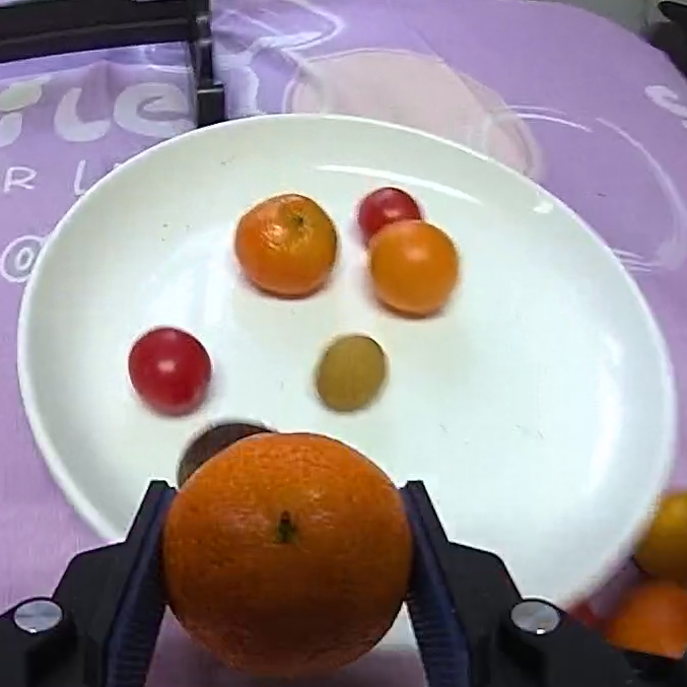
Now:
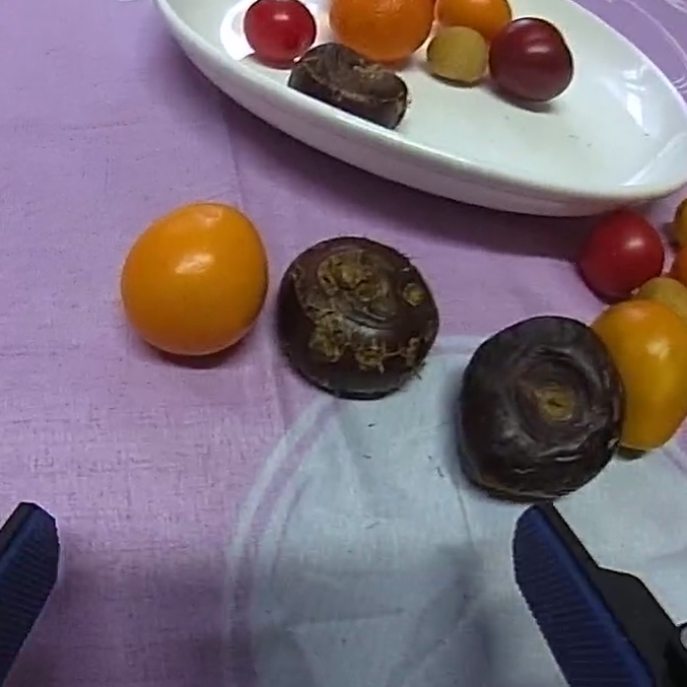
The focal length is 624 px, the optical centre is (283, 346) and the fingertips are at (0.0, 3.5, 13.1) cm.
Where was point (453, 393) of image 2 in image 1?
out of view
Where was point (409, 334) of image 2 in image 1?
out of view
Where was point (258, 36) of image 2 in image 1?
[143, 383]
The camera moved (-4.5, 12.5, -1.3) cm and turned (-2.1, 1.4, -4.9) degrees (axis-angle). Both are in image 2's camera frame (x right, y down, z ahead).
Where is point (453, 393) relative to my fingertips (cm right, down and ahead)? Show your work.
Match in image 1: out of view, so can't triangulate
Depth by eye ≈ 16.4 cm
Right of the camera = (x - centre x) * depth / focal length = (453 - 283) * 16.4 / 624 = 4.5 cm
Down from the camera = (y - centre y) * depth / focal length = (393 - 346) * 16.4 / 624 = 1.2 cm
Offset = (right, down, depth) - fingertips = (4.5, 1.2, 16.4) - (0.0, 3.5, 13.1) = (4.5, -2.3, 3.3) cm
If I closed now, would that point be between the fingertips? no
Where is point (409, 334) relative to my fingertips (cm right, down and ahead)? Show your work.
Match in image 1: out of view, so can't triangulate
Depth by eye ≈ 15.2 cm
Right of the camera = (x - centre x) * depth / focal length = (409 - 283) * 15.2 / 624 = 3.1 cm
Down from the camera = (y - centre y) * depth / focal length = (334 - 346) * 15.2 / 624 = -0.3 cm
Offset = (right, down, depth) - fingertips = (3.1, -0.3, 15.2) - (0.0, 3.5, 13.1) = (3.1, -3.8, 2.1) cm
If I closed now, would that point be between the fingertips? no
